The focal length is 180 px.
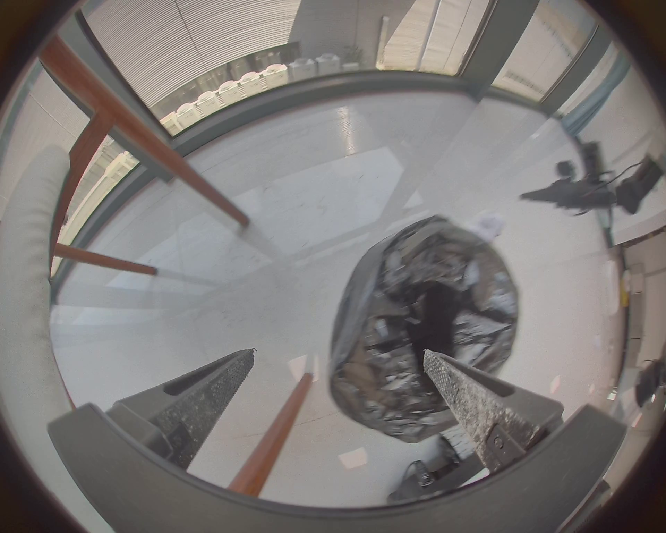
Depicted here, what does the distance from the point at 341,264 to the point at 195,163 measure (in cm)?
62.0

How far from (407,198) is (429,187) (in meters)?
0.09

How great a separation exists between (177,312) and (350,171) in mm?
630

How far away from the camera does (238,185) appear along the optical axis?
0.46 meters

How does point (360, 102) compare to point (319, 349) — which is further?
point (360, 102)

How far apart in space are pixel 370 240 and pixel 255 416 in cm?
53.9

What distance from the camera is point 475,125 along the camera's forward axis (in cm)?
53.6

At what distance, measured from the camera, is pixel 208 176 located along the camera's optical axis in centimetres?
47.0

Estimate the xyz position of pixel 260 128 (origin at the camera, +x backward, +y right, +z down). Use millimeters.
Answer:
(-503, -248, -480)

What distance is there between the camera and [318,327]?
1.327 feet

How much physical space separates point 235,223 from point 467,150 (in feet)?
2.74

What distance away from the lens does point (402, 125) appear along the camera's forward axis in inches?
20.18

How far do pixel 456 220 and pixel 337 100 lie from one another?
605 mm

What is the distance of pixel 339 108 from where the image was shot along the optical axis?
522 millimetres

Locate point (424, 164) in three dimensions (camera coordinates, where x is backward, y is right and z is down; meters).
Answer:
(-0.484, 0.290, -0.327)

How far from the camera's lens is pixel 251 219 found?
44.7 cm

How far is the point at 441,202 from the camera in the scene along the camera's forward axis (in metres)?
0.46

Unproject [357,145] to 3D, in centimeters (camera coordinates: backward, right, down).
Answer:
(-49.1, 7.8, -37.7)

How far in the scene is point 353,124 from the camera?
0.51 metres

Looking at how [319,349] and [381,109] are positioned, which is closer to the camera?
[319,349]
